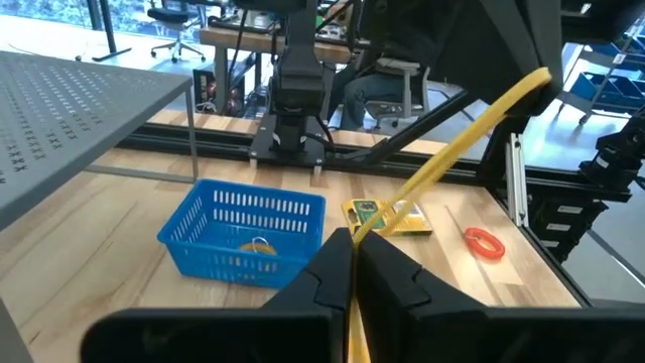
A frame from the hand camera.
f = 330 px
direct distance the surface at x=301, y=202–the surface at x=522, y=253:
31.0 centimeters
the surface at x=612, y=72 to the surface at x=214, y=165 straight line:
459.7 centimeters
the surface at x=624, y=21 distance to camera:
15.0 centimeters
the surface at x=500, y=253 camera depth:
42.5 centimeters
